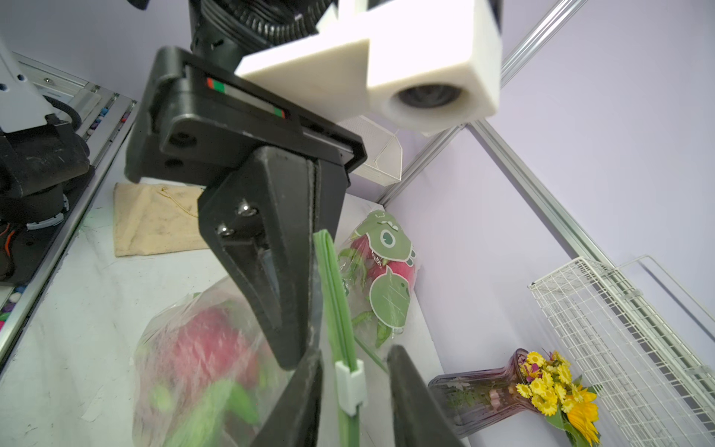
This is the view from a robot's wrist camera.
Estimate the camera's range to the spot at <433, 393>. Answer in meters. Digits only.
0.527

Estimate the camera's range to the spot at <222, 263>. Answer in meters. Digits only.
0.118

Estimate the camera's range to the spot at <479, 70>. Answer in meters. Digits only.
0.062

